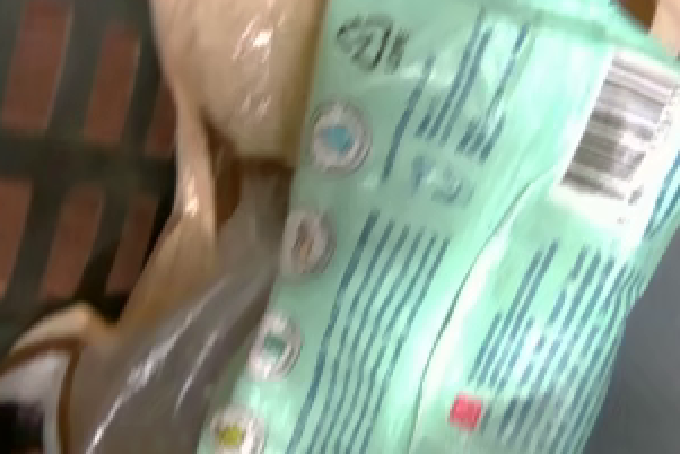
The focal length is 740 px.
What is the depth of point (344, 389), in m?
0.137
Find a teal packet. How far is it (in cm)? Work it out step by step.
Position in the image: (513, 141)
Endpoints: (289, 217), (621, 342)
Size in the image = √((621 − 289)² + (342 − 217)²) = 355 px
Actual size ≈ 6.4 cm
Distance from the camera = focal length × actual size / size in the image = 740 × 6.4 / 355 = 13.3 cm
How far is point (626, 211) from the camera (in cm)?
12.8
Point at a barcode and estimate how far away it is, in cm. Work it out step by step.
Position in the image: (631, 118)
Endpoints: (599, 194), (653, 62)
Size in the image = √((653 − 599)² + (194 − 62)²) = 143 px
Actual size ≈ 2.5 cm
Distance from the camera = focal length × actual size / size in the image = 740 × 2.5 / 143 = 12.9 cm
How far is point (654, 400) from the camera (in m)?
0.181
